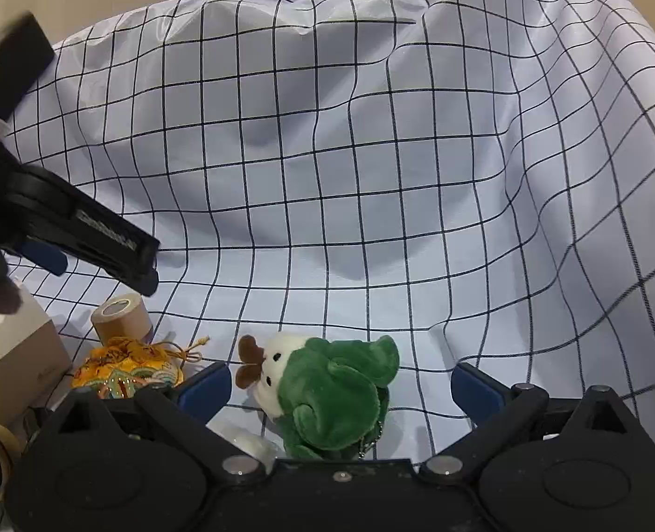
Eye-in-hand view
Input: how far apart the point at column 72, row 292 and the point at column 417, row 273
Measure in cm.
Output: Somewhere around 34.2 cm.
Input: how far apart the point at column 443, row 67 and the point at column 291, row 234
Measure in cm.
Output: Somewhere around 19.9 cm.
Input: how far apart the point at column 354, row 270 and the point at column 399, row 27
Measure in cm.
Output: Somewhere around 22.1 cm.
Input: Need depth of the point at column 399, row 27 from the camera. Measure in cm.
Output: Close to 24.5 cm.
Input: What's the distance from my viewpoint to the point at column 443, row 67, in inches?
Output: Looks like 9.5 in.
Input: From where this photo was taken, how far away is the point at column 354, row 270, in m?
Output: It's 0.305 m away.
